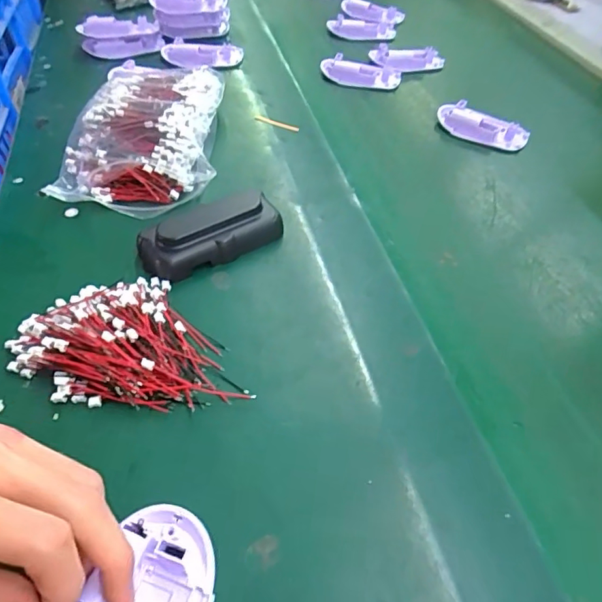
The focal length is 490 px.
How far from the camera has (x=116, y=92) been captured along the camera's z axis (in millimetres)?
458

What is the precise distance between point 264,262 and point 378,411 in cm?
14.7

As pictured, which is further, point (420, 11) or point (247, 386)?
point (420, 11)

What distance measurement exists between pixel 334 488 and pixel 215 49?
54.5cm

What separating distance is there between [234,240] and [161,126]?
145 millimetres

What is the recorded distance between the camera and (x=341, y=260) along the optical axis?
14.75 inches

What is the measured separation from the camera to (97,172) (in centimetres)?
41.6

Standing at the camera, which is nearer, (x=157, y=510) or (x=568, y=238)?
(x=157, y=510)

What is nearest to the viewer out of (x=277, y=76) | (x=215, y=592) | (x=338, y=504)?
(x=215, y=592)

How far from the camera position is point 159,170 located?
0.418m

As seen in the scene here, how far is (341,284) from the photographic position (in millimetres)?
360

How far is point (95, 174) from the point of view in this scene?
1.367 feet

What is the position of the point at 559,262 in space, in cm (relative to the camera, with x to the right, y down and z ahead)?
(20.5, -3.0, 38.8)

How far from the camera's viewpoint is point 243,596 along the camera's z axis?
0.227 metres

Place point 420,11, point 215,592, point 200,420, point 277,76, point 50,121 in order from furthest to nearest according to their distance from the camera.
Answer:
point 420,11 > point 277,76 > point 50,121 > point 200,420 > point 215,592

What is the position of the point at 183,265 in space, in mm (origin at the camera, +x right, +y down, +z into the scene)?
(-85, -26, 355)

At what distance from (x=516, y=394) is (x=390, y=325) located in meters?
0.089

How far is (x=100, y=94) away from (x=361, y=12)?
446 millimetres

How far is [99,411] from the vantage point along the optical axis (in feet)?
0.951

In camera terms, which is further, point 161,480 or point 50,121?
point 50,121

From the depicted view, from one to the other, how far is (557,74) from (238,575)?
0.725 meters

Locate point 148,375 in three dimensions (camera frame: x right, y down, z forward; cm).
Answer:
(-9.1, 4.4, 29.4)

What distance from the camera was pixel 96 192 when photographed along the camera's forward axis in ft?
1.343
